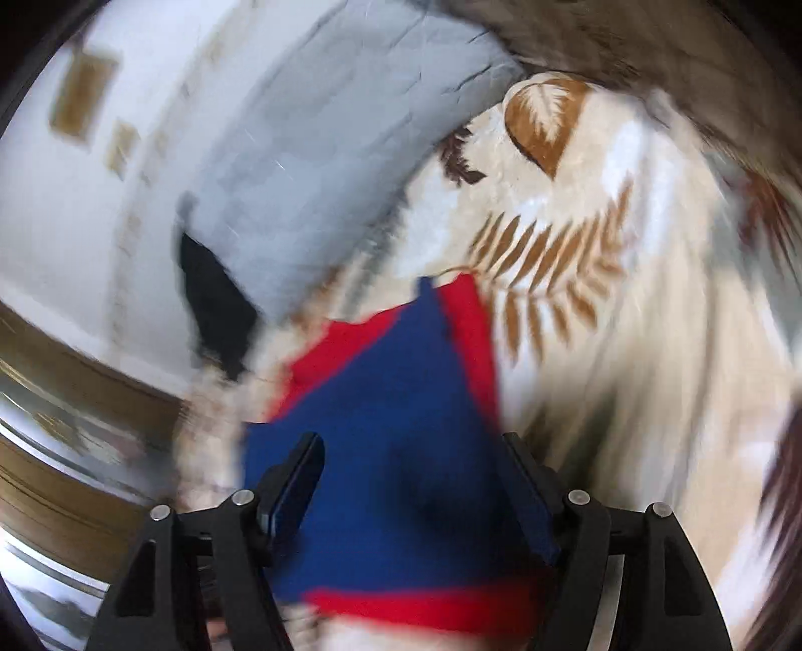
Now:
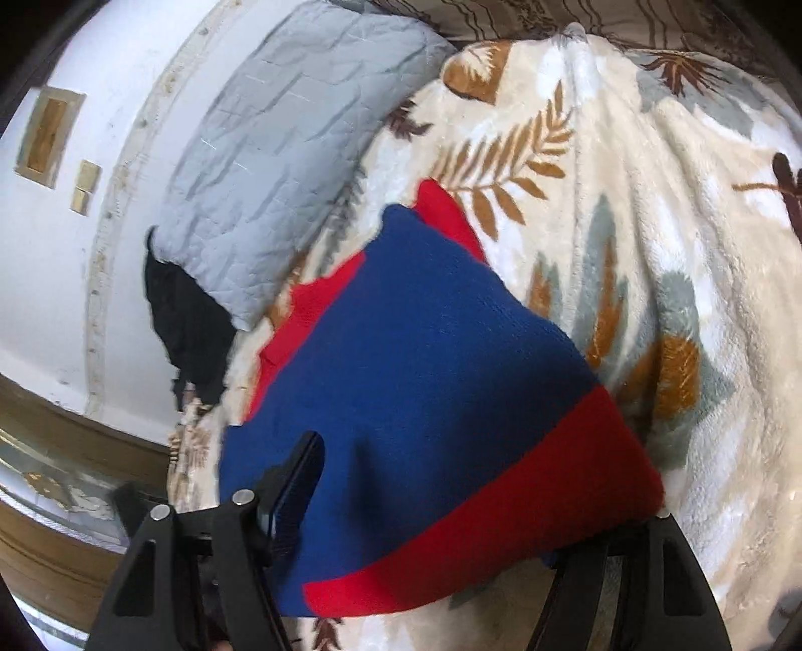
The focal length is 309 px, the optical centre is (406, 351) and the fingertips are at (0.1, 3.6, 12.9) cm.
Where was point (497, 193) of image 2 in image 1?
[530, 308]
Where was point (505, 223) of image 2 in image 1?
[526, 351]
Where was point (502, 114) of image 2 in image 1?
[558, 197]
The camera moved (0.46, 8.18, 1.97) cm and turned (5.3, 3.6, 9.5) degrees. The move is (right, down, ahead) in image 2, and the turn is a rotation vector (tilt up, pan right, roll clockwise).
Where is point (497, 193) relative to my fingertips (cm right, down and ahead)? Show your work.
Match in image 1: (530, 308)
Lens distortion: too large to triangulate
Estimated depth ≈ 17.6 cm
Right of the camera ≈ 6.0 cm
Down from the camera ≈ -10.4 cm
Offset = (right, down, depth) − fingertips = (6.0, -10.4, 17.6) − (0.1, 3.6, 12.9) = (5.9, -14.0, 4.7) cm
Between the fingers? no
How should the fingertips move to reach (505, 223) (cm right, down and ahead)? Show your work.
Match in image 1: (526, 351)
Lens distortion: too large to triangulate
Estimated depth ≈ 16.4 cm
Right of the camera ≈ 5.8 cm
Down from the camera ≈ -7.6 cm
Offset = (right, down, depth) − fingertips = (5.8, -7.6, 16.4) − (0.1, 3.6, 12.9) = (5.7, -11.2, 3.5) cm
Between the fingers? no
